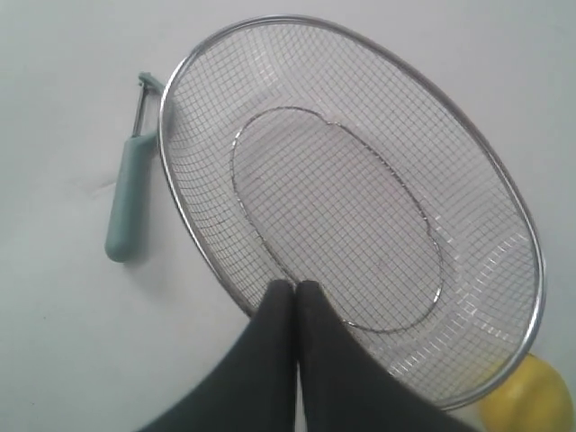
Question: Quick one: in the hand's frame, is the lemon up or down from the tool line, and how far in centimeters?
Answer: Down by 14.6 cm.

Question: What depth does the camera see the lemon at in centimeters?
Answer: 28.3 cm.

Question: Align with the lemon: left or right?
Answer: Right.

